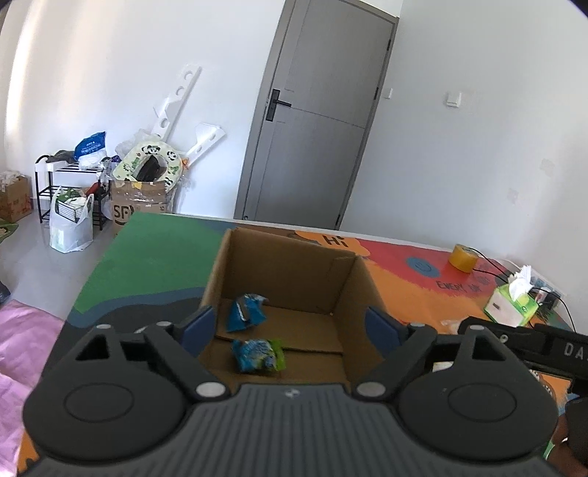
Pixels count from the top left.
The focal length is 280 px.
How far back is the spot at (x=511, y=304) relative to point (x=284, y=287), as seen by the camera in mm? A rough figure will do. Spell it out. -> Seventy-four millimetres
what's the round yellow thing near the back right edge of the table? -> looks like a roll of tape
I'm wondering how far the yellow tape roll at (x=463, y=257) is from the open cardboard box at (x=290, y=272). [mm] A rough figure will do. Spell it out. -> Five hundred sixty-one millimetres
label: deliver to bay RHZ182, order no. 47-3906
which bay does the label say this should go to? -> bay RHZ182
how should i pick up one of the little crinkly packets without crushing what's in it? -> pinch it gently by an edge
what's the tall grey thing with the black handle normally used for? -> getting in and out of the room
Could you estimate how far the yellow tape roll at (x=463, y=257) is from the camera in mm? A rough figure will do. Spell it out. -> Six hundred thirty-six millimetres
